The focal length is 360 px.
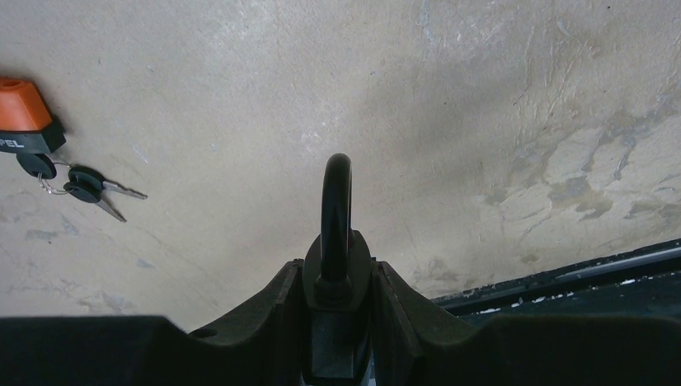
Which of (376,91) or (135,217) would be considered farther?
(135,217)

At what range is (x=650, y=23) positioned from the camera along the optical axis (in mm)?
161

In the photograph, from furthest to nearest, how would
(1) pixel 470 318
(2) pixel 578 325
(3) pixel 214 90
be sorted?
(1) pixel 470 318, (3) pixel 214 90, (2) pixel 578 325

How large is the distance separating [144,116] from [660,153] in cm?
31.4

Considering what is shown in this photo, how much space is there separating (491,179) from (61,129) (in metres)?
0.284

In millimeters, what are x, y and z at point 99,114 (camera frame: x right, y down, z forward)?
(-155, -50, 230)

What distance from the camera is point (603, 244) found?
265mm

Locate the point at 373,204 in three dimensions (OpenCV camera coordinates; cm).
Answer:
(2.4, 0.9, 26.1)

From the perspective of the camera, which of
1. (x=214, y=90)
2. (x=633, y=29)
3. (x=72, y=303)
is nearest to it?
(x=633, y=29)

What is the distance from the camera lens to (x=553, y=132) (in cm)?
20.5

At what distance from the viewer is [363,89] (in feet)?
0.653

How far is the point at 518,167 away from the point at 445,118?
61mm

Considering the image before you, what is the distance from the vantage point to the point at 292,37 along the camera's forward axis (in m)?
0.183

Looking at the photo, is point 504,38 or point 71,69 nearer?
point 504,38

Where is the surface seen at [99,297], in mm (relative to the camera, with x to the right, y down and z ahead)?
(-284, 123, 418)

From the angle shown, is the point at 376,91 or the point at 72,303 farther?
the point at 72,303

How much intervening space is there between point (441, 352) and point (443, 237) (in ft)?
0.806

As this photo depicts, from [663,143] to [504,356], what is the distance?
0.802 ft

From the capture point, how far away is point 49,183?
285 millimetres

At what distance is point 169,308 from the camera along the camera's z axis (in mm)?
420

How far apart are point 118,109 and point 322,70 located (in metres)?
0.134

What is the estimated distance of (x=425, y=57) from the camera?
0.599ft

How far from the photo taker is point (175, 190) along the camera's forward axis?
0.273 metres
